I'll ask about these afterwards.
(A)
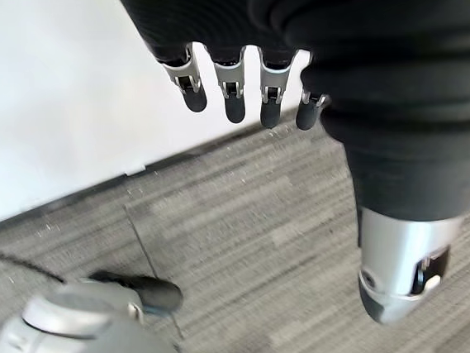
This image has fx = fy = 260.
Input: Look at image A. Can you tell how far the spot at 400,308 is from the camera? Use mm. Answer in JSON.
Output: {"value_mm": 83}
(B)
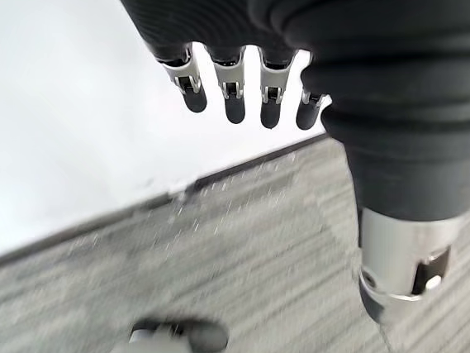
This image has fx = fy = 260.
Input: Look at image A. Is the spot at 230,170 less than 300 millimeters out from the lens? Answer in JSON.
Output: {"value": false}
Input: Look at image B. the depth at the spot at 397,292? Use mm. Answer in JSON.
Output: {"value_mm": 81}
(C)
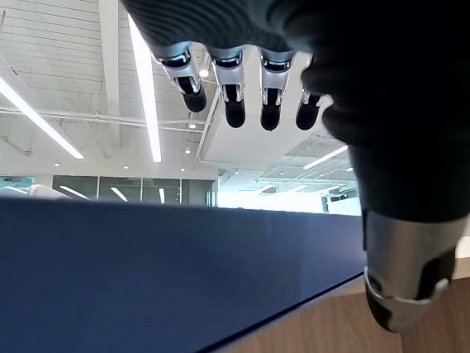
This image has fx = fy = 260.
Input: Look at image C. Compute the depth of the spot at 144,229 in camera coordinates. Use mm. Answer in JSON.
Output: {"value_mm": 73}
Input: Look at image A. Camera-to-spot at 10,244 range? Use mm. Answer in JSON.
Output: {"value_mm": 521}
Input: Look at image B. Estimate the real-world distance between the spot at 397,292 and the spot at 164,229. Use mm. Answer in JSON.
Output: {"value_mm": 537}
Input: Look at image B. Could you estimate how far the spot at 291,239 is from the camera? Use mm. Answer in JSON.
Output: {"value_mm": 615}
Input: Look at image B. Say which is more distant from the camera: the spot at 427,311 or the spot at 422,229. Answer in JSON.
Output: {"value": "spot at 427,311"}
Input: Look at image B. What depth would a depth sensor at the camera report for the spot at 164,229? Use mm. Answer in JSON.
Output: {"value_mm": 571}
